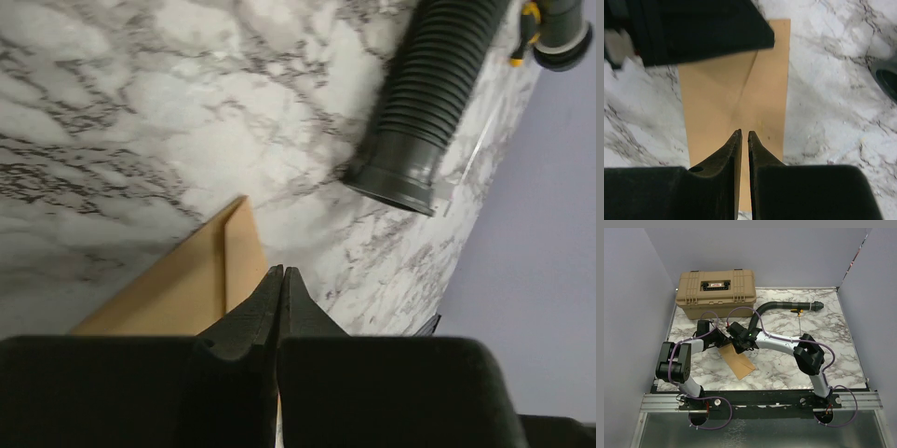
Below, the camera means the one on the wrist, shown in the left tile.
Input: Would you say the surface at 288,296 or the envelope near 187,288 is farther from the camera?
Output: The envelope near 187,288
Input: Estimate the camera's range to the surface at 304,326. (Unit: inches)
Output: 3.4 in
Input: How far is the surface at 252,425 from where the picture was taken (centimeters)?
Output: 6.4 cm
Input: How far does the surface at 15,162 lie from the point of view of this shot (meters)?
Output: 0.091 m
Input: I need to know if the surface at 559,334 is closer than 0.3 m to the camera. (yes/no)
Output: No
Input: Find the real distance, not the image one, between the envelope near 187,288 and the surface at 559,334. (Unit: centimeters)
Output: 82.2 cm
